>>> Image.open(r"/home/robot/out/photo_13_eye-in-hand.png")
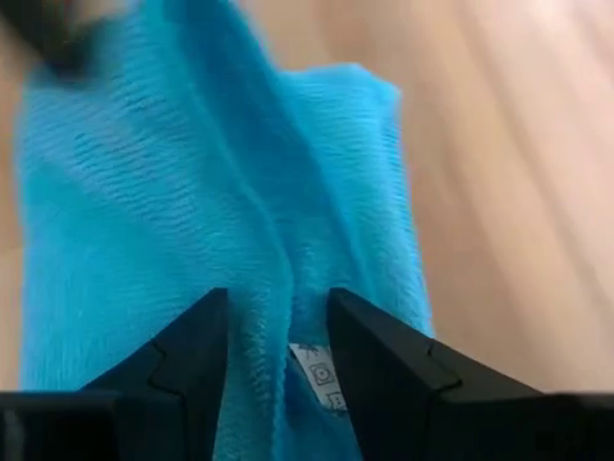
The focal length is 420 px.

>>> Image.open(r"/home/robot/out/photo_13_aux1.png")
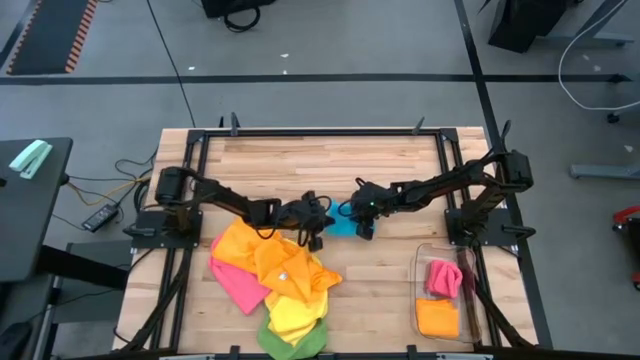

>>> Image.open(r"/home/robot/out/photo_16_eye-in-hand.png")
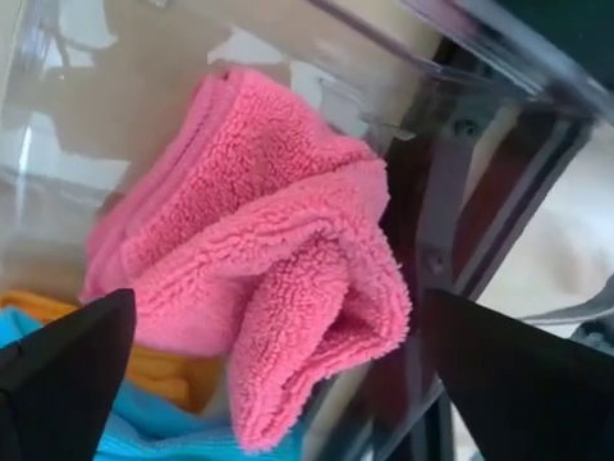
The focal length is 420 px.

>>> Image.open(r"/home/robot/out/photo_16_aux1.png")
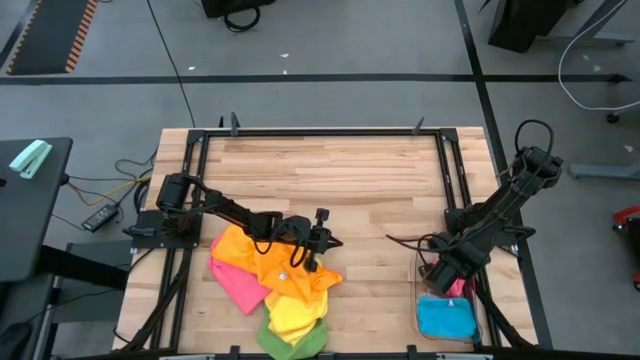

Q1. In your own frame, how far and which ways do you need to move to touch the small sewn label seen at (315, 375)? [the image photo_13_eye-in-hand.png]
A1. right by 1 cm, down by 2 cm, back by 1 cm

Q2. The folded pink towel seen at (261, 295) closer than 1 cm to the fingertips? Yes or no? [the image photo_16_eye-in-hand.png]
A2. no

